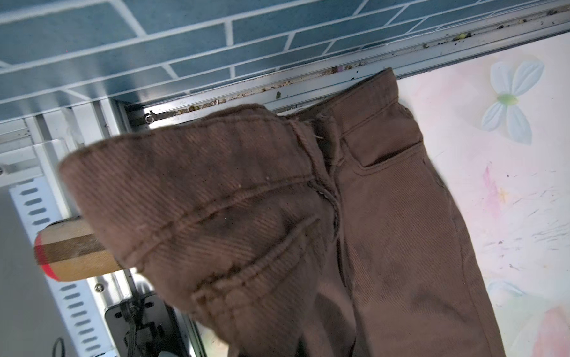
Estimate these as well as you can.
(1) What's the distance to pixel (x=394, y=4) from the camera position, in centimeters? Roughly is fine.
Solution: 23 centimeters
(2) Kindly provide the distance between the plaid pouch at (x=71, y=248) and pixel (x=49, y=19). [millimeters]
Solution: 185 millimeters
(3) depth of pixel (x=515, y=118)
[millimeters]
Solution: 339 millimeters
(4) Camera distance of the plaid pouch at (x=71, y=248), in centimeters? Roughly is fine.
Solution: 19 centimeters
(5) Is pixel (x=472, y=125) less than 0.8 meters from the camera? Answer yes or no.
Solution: Yes
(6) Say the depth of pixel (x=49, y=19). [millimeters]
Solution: 116 millimeters
